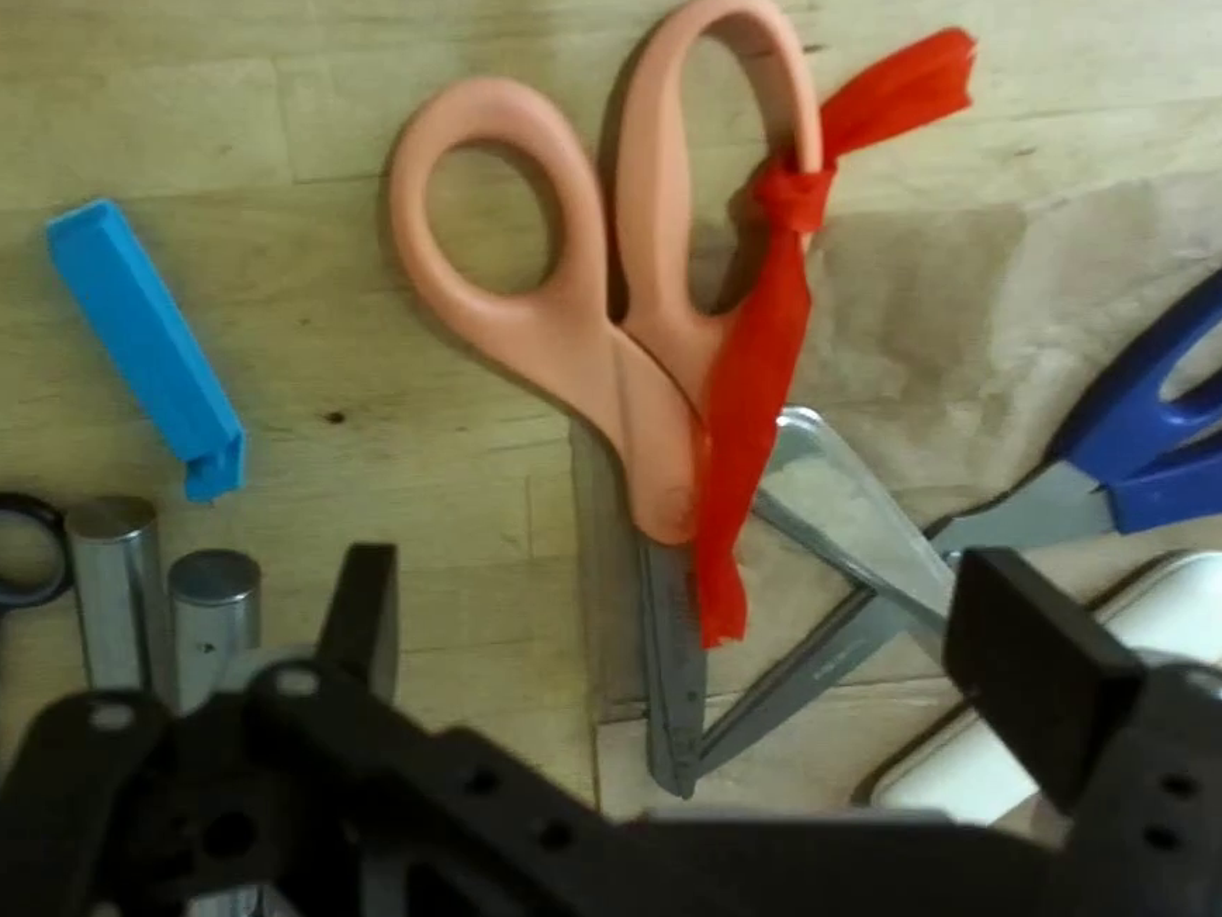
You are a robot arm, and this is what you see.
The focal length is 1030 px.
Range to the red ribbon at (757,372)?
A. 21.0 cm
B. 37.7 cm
A. 21.0 cm
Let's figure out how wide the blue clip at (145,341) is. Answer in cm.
1.7 cm
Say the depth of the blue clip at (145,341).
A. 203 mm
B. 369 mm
A. 203 mm
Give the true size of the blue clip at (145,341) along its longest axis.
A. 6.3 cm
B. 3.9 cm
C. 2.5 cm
A. 6.3 cm
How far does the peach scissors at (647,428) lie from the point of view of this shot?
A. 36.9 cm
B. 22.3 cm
B. 22.3 cm
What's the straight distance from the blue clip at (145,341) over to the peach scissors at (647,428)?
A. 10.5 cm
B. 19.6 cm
A. 10.5 cm
